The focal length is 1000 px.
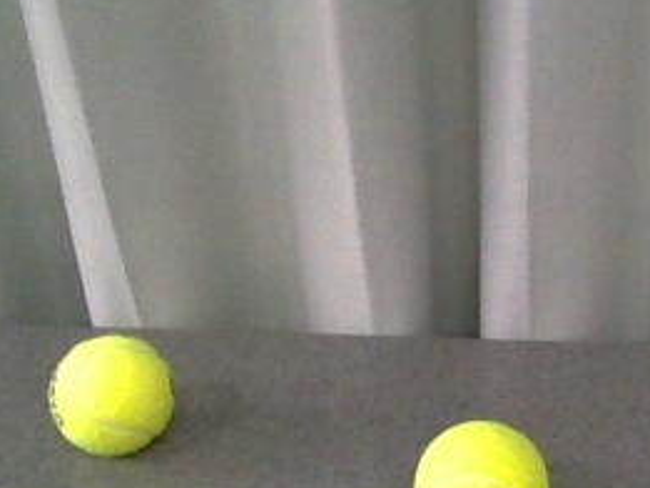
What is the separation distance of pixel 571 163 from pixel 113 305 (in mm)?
343

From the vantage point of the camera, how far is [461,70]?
64.9 centimetres

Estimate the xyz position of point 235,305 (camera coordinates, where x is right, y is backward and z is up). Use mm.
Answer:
(-65, -765, -47)

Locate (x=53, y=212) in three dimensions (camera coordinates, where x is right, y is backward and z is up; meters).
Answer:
(-0.189, -0.761, 0.020)

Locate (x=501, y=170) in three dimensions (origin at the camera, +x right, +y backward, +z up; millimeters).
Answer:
(113, -637, 47)

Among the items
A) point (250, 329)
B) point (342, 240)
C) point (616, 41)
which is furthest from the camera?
point (250, 329)

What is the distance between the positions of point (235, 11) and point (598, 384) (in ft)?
1.094

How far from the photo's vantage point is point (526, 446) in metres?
0.479

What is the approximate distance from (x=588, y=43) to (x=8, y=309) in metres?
0.477

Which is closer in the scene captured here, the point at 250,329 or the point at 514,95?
the point at 514,95

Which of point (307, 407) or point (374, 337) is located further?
point (374, 337)

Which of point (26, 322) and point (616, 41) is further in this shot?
point (26, 322)

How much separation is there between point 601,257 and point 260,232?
24.4 cm

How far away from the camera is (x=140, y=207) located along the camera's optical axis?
710 mm

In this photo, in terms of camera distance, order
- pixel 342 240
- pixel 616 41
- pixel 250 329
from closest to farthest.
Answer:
pixel 616 41, pixel 342 240, pixel 250 329

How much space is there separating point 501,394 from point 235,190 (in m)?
0.240

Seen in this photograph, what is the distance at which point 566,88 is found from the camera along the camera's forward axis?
1.989 feet

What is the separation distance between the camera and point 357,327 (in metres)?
0.717

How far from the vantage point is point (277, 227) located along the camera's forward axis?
72.6 centimetres

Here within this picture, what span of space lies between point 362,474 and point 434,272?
0.193 m

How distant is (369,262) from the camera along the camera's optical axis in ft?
2.248

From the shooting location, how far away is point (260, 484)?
0.566 m

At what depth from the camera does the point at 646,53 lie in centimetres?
61.2
